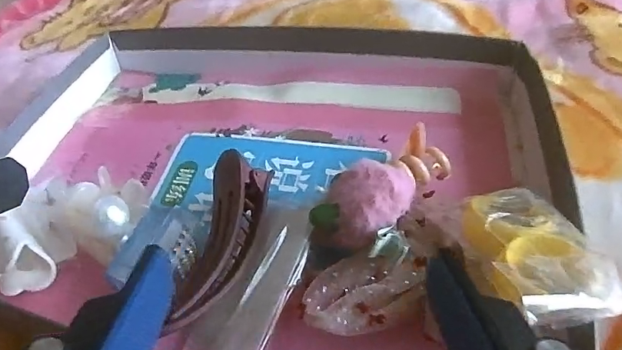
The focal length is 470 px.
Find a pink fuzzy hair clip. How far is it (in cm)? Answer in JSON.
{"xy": [370, 198], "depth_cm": 17.5}
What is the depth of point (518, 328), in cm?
7.9
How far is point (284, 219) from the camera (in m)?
0.197
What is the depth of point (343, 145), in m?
0.262
